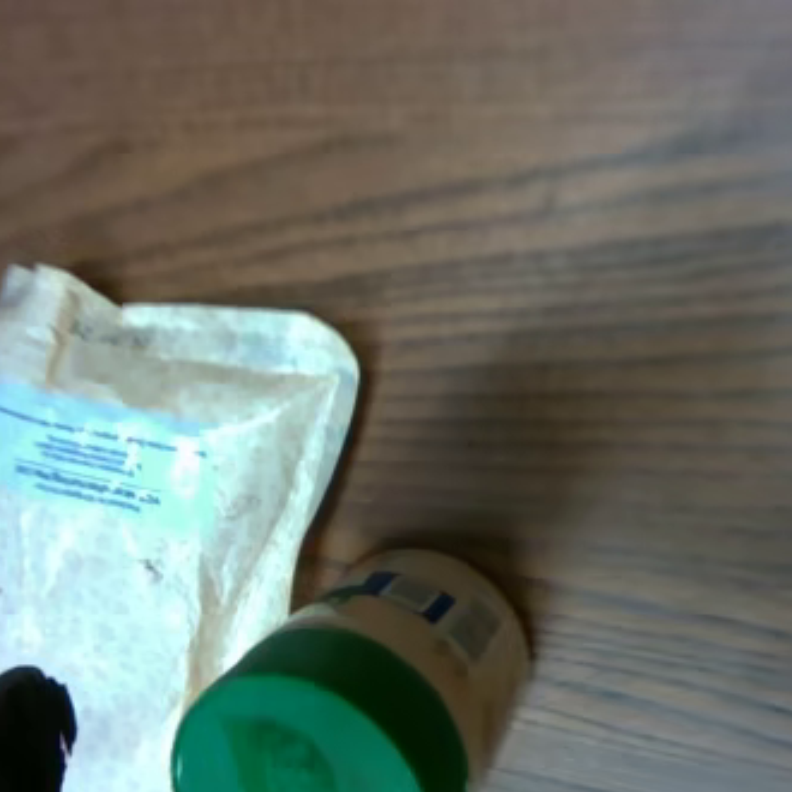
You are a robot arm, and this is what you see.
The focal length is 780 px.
Reaching the green lid means the fingers travel 3.0 centimetres left, 6.0 centimetres down and 4.8 centimetres forward.
The camera is separated from the printed label at (75, 452) by 22.9 centimetres.
The lateral move that lines the hand up with the printed label at (75, 452) is 11.5 centimetres left.
